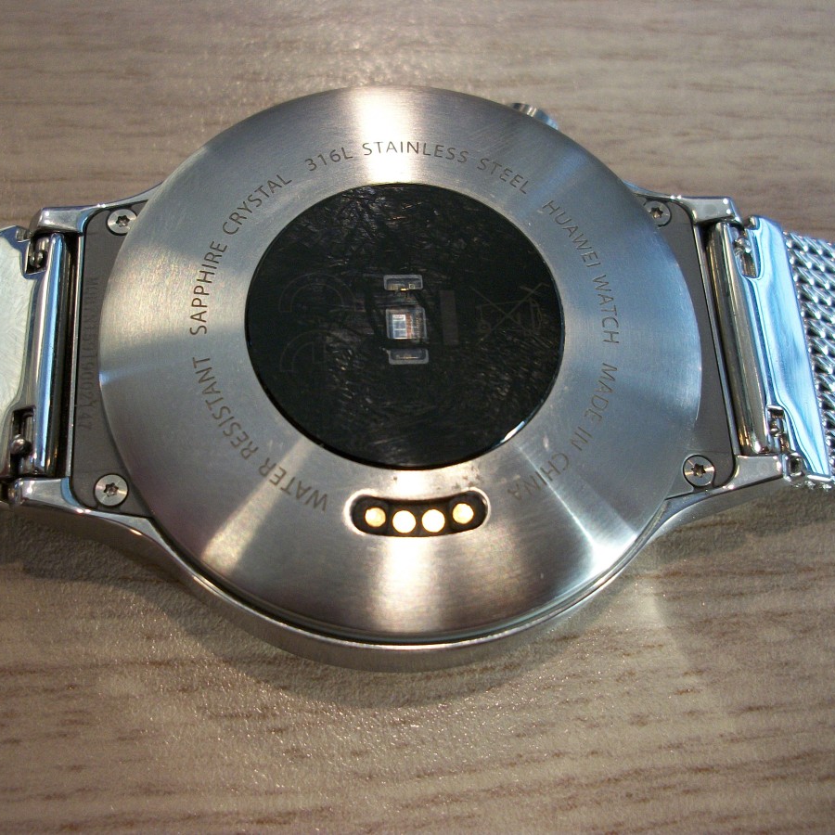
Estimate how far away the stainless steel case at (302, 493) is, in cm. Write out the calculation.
Endpoints: (100, 365), (701, 365)
Actual size ~ 4.2 cm
Size in pixels = 701 - 100 = 601 px
Focal length ~ 1130 px
Distance from the camera = focal length * actual size / size in pixels = 1130 * 4.2 / 601 = 7.9 cm
